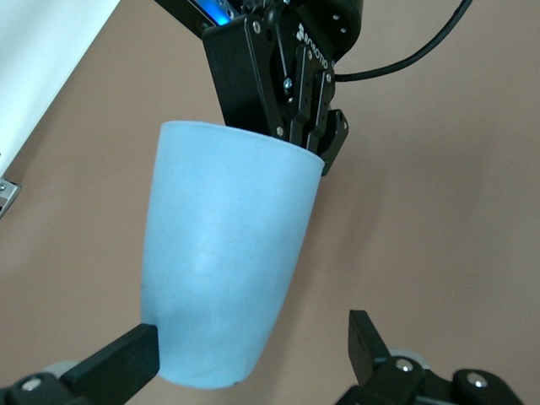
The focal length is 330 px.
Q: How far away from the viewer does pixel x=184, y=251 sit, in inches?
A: 5.4 in
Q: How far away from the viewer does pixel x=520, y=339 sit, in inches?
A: 17.5 in
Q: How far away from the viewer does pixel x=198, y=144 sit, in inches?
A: 5.3 in
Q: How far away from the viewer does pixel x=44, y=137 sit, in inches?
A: 19.7 in
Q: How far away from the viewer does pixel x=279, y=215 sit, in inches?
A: 5.6 in
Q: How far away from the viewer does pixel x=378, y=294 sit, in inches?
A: 17.9 in
